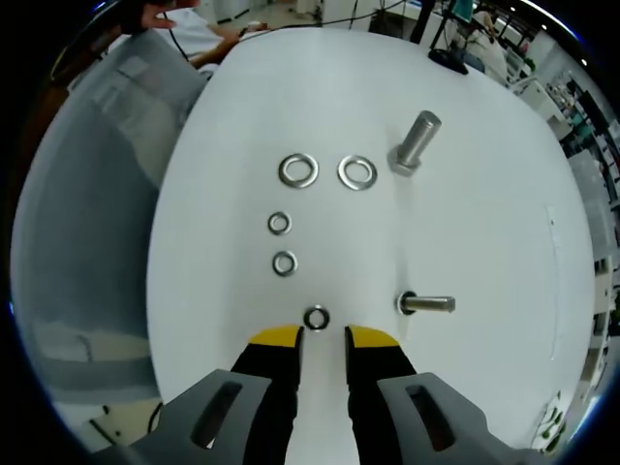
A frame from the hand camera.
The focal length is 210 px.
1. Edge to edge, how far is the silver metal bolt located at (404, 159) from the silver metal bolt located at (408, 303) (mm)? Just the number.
103
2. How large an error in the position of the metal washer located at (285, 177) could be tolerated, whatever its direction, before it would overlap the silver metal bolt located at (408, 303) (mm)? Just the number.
115
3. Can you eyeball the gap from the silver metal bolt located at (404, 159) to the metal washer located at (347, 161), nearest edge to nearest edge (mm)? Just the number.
16
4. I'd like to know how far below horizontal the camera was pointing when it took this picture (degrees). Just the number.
74
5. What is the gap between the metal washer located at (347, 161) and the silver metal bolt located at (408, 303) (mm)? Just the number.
91
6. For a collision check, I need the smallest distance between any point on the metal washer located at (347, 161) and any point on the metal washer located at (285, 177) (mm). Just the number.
17
